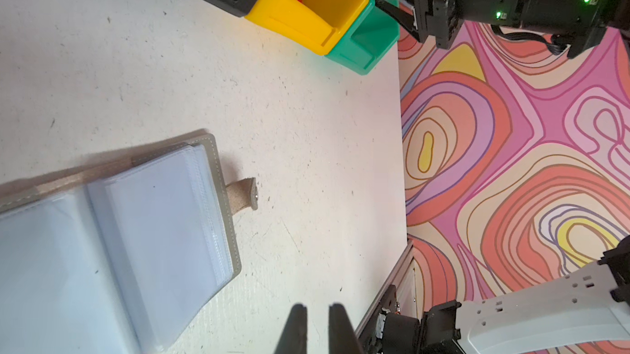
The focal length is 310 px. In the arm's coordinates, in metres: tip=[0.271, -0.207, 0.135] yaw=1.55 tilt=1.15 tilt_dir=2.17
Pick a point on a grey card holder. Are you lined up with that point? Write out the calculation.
Grey card holder: at (45, 259)
Where the gripper would land if it went straight down: (106, 273)
Offset right in the image ≈ -0.023 m
Offset up in the image ≈ 0.012 m
Image right, in the arm's axes = (cos(yaw), sin(yaw)) = (cos(1.55), sin(1.55)) = (0.021, 1.000)
Image up, in the arm's axes = (-sin(yaw), cos(yaw)) = (-1.000, 0.021)
Move = offset right × image right + offset up × image up = -0.023 × (0.021, 1.000) + 0.012 × (-1.000, 0.021) = (-0.012, -0.023) m
Target = tip + move = (0.271, -0.207) + (-0.012, -0.023) = (0.259, -0.230) m
Length of the move = √((-0.012)² + (-0.023)²) = 0.026 m
Lined up (within 0.02 m)? 0.026 ≥ 0.02, so no
